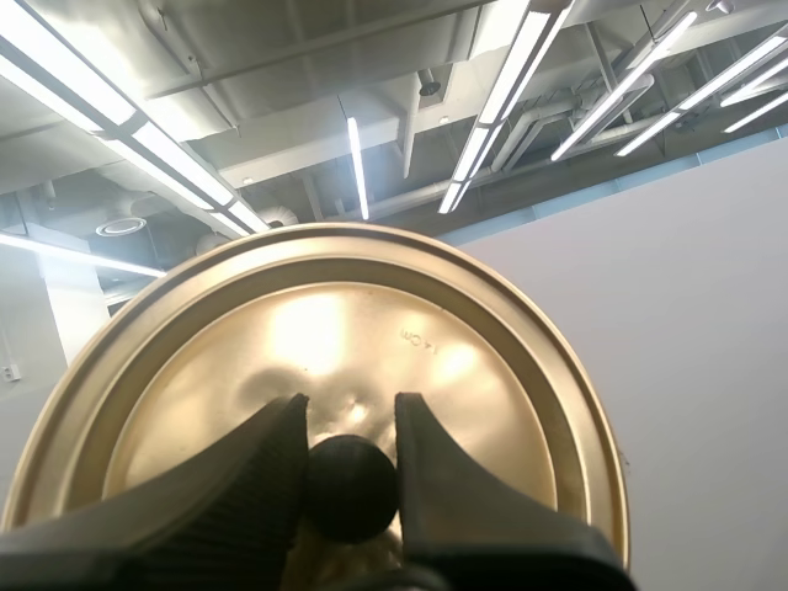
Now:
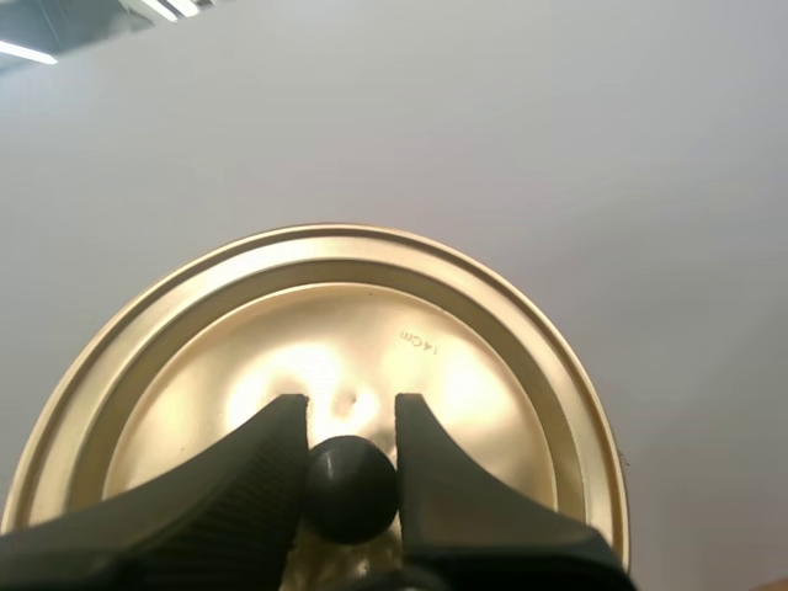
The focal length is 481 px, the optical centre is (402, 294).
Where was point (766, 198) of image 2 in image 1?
[752, 420]
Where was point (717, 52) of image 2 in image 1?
[678, 313]
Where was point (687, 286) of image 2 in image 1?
[701, 498]
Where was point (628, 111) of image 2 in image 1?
[619, 356]
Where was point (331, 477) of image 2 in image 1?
moved
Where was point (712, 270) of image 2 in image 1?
[721, 483]
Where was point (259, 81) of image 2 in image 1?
hidden
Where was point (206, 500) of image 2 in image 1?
on the gripper
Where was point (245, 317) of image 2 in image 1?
moved
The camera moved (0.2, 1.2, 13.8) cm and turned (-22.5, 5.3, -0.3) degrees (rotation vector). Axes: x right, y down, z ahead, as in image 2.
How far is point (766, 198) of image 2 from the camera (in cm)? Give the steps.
Match in image 1: (752, 420)
Lens distortion: small
Without the rotation = (752, 420) rotated by (22.5, -5.3, 0.3) degrees = (681, 228)
Parallax in x = 681 - 766 = -85 px
Pixels from centre = 681 - 402 = 279 px
Depth = (focal length * move right - pixels from centre * move ahead) / parallax = (481 * 0.2 - 279 * 13.8) / (-85) = (96.2 - 3850.2) / (-85) = -3754 / (-85) = 44.2 cm
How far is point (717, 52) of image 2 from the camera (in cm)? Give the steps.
Match in image 1: (678, 313)
Lens distortion: small
Without the rotation = (678, 313) rotated by (22.5, -5.3, 0.3) degrees = (637, 122)
Parallax in x = 637 - 717 = -80 px
Pixels from centre = 637 - 402 = 235 px
Depth = (focal length * move right - pixels from centre * move ahead) / parallax = (481 * 0.2 - 235 * 13.8) / (-80) = (96.2 - 3243) / (-80) = -3146.8 / (-80) = 39.3 cm
